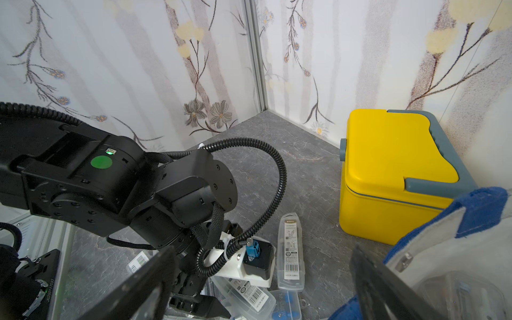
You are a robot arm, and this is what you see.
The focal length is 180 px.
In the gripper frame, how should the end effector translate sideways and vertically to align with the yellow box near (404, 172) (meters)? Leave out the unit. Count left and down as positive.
(-0.216, 0.055)

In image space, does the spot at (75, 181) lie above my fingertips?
yes

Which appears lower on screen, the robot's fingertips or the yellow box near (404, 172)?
the robot's fingertips

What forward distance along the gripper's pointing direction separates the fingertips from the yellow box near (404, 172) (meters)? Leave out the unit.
0.171

